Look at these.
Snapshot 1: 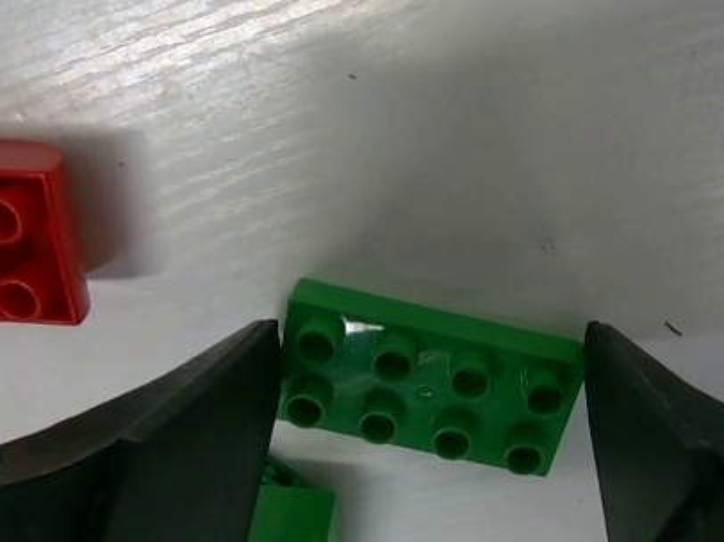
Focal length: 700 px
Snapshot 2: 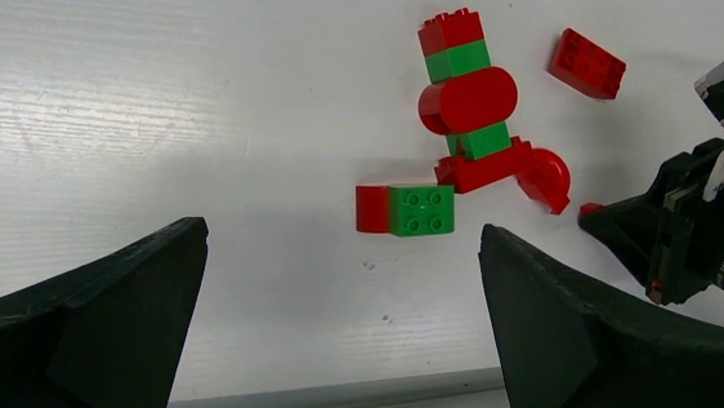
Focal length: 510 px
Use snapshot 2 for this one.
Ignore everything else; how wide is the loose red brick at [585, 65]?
approximately 1.4 inches
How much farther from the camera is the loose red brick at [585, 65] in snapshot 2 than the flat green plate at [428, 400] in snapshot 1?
9.5 inches
